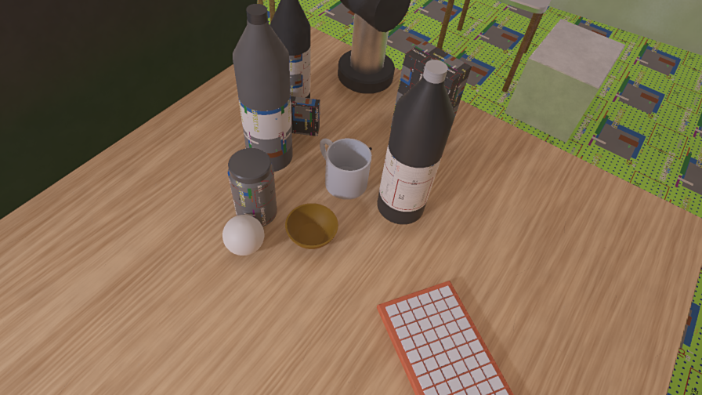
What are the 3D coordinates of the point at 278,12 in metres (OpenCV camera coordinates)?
(-0.129, -0.329, 0.847)

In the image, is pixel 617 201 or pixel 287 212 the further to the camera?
pixel 617 201

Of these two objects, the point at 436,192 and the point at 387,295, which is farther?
the point at 436,192

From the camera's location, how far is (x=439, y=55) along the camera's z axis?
33.91 inches

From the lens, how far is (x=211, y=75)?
128.7cm

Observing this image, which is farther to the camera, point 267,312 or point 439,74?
point 267,312

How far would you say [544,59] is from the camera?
6.692 feet

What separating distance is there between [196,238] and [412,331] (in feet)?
1.28

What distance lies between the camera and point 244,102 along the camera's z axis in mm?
786

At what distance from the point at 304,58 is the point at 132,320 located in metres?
0.54

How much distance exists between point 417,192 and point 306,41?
1.162ft

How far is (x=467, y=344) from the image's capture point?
2.339 ft

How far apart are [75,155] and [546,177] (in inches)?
39.54

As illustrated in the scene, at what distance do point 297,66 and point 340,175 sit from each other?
242 mm

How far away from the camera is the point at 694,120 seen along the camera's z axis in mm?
2370

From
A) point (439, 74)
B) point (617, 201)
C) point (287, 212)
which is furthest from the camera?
point (617, 201)

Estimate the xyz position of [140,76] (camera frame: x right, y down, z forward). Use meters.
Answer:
(-0.481, -0.277, 1.091)

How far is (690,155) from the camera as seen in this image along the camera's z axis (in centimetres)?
221.4

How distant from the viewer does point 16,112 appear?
2.934 feet

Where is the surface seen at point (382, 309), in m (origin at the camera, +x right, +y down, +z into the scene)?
(0.049, 0.174, 0.740)

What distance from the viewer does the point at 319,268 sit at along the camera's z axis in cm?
79.2

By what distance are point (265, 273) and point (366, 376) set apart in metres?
0.23

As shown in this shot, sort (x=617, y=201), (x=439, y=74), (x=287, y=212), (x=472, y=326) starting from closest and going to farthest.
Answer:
1. (x=439, y=74)
2. (x=472, y=326)
3. (x=287, y=212)
4. (x=617, y=201)
